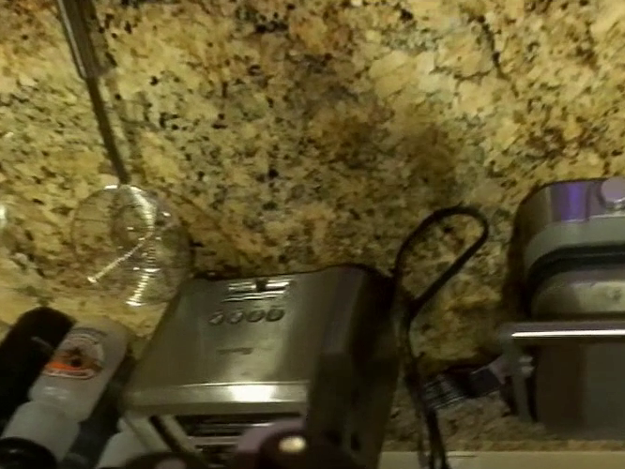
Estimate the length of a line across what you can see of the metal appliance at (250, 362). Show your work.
Physical span: about 28.9 cm
Edges: (140, 359), (397, 366)
Span in the image = sqrt((397 - 140)^2 + (366 - 359)^2) = 257 px
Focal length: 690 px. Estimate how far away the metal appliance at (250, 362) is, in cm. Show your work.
Distance = focal length * physical span / span in the image = 690 * 28.9 / 257 = 77.6 cm
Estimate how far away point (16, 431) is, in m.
0.821
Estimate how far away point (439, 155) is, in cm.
66.6
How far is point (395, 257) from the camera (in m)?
0.763
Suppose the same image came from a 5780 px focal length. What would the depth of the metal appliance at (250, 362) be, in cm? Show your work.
Distance = focal length * physical span / span in the image = 5780 * 28.9 / 257 = 650.0 cm
